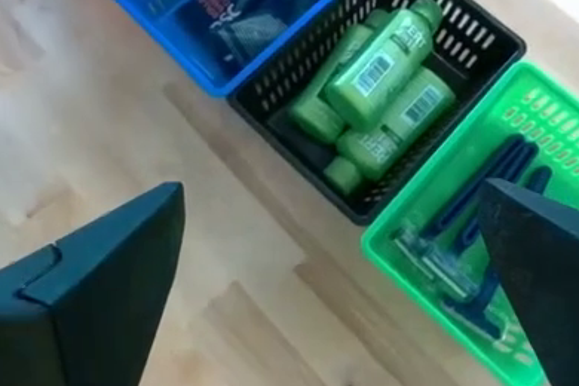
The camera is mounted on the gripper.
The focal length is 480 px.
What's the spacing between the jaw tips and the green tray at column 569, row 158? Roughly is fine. From the fingertips, the distance to the green tray at column 569, row 158 comes to 26 centimeters.
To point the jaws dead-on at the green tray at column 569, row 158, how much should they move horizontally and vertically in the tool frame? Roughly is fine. To line the gripper up with the green tray at column 569, row 158 in its own frame, it should move 16 centimeters right and 7 centimeters down.
